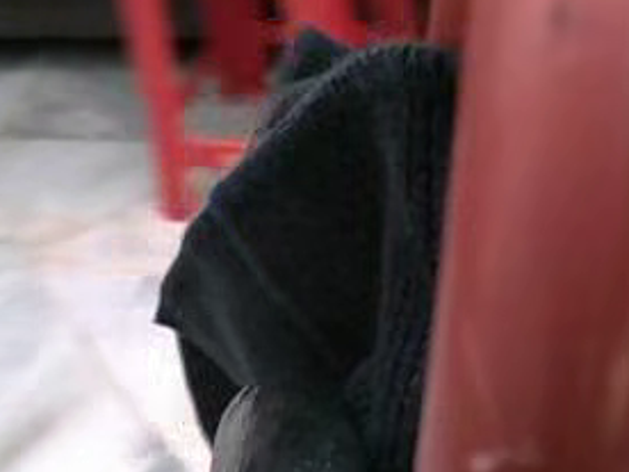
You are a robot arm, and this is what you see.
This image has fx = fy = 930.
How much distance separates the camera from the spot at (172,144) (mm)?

1227 millimeters

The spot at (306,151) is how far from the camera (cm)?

9 centimeters

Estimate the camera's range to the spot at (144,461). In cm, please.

100 centimeters

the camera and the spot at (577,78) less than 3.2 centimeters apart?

no

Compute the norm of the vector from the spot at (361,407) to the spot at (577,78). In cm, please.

4 centimeters

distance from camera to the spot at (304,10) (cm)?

108 centimeters

